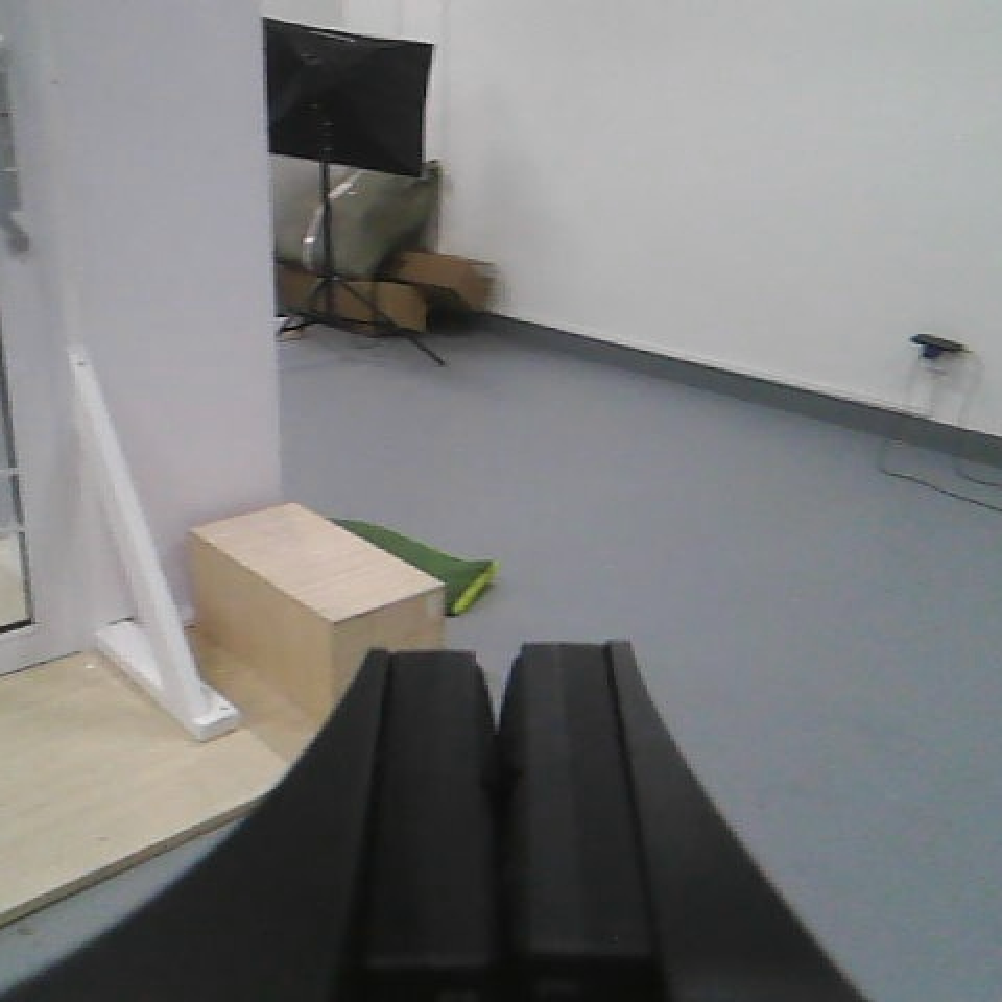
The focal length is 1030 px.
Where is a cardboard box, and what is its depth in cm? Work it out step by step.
Location: (297, 595)
Endpoints: (257, 669), (355, 536)
Apparent size = √((355 - 257)² + (669 - 536)²) = 165 px
True size ≈ 29.8 cm
Depth = focal length · true size / apparent size = 1030 · 29.8 / 165 = 186.0 cm
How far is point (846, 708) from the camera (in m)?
1.988
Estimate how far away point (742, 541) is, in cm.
275.8
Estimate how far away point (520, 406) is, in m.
3.979
